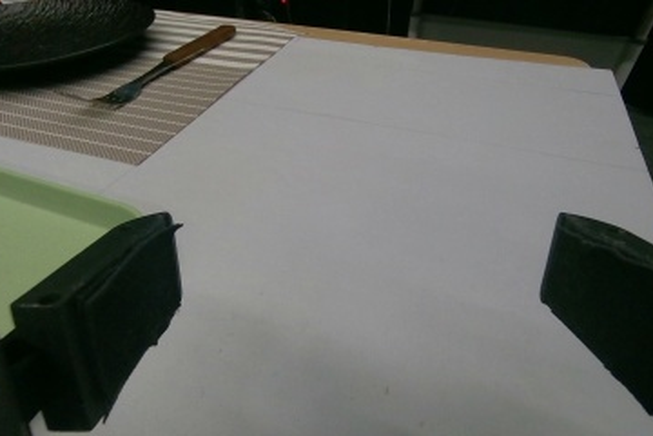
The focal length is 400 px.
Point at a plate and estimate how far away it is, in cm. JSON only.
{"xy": [35, 31], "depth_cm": 38.7}
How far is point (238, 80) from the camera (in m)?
0.32
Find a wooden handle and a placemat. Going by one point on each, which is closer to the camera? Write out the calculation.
Wooden handle: pixel (220, 35), depth ≈ 38.9 cm
Placemat: pixel (33, 115), depth ≈ 27.8 cm
Comparison: 27.8 < 38.9
Answer: placemat
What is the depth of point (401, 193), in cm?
21.3
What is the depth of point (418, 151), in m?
0.24
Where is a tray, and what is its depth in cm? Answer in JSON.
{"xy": [22, 222], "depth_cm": 18.8}
